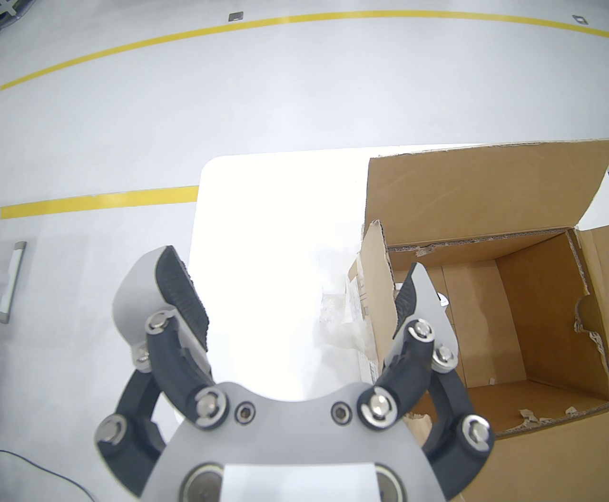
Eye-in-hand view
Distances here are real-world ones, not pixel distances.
Length of the straight line joining pixel column 338, row 252 and pixel column 278, row 154? Reply in plain English. -> Straight line: 0.28 m.
Find the depth of the box at column 476, row 214. Reply in plain English. -> Maybe 0.27 m.
What's the z-distance of pixel column 74, row 140 from the camera? Reply in plain English. -> Pixel column 74, row 140 sits about 1.43 m away.
